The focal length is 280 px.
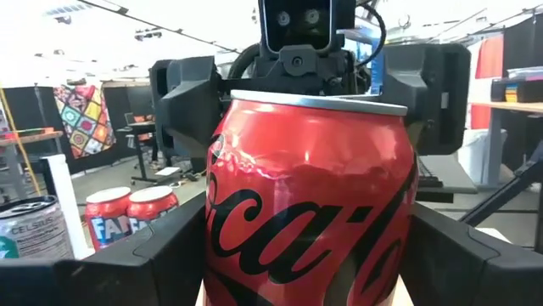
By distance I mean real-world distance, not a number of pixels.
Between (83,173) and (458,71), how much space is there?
589.7cm

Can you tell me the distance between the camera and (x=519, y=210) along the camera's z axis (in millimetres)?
2461

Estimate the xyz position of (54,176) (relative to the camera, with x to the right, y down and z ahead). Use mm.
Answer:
(-1685, 160, 2089)

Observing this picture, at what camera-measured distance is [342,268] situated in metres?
0.071

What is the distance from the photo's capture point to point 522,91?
6.925 ft

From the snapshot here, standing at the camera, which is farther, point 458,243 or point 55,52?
point 55,52

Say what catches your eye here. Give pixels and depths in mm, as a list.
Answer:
- glossy red metal can [310,200]: 67 mm

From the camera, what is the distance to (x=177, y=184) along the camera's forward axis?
156.15 inches

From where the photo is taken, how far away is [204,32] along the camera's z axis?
4.829 metres

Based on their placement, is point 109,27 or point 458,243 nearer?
point 458,243

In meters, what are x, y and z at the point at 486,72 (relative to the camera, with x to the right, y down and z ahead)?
(2.569, -0.999, 3.282)

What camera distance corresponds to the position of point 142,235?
0.069 meters

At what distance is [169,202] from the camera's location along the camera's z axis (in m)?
0.360

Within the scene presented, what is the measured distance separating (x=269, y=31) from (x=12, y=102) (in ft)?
17.357

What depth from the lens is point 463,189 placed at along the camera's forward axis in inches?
31.83

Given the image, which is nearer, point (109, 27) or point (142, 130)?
point (142, 130)

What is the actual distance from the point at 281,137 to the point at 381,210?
3.2cm

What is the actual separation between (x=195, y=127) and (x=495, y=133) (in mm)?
3666
